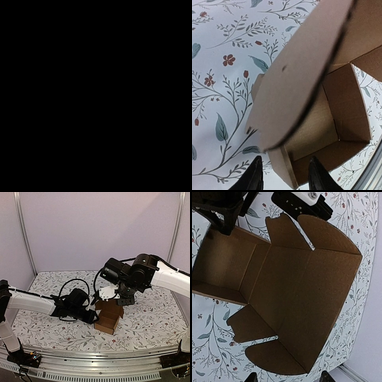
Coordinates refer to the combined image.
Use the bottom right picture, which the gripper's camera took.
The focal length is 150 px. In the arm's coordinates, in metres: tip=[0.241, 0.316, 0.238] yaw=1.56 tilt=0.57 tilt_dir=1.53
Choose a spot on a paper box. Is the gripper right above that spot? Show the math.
Paper box: at (295, 296)
Going straight down, the gripper lands at: (222, 287)
Error right in the picture ≈ 0.055 m
Error up in the picture ≈ 0.021 m (as if seen from straight overhead; perspective puts the point's pixel below the landing spot)
Picture right, in the arm's axes = (cos(yaw), sin(yaw)) = (cos(1.56), sin(1.56)) = (0.011, 1.000)
Picture up, in the arm's axes = (-sin(yaw), cos(yaw)) = (-1.000, 0.011)
Move = error right × picture right + error up × picture up = 0.055 × (0.011, 1.000) + 0.021 × (-1.000, 0.011) = (-0.020, 0.055) m
Goal = tip + move = (0.241, 0.316) + (-0.020, 0.055) = (0.221, 0.371) m
Distance to move = √((-0.020)² + 0.055²) = 0.059 m
Lined up (within 0.02 m)? 0.059 ≥ 0.02, so no
